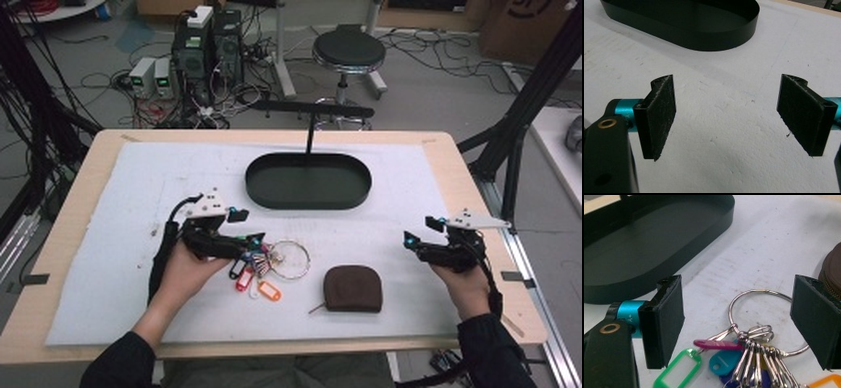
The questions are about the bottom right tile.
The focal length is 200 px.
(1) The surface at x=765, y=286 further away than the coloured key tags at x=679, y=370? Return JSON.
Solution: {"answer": true}
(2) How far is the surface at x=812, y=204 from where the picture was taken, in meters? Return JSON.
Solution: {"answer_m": 0.393}
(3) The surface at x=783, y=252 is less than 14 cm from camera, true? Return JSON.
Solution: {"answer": false}
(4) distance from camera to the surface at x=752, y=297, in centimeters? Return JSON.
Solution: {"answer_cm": 22.9}
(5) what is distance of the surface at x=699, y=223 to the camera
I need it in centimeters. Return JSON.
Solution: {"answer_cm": 33.0}
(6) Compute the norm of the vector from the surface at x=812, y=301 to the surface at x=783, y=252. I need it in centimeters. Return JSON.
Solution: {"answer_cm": 21.4}
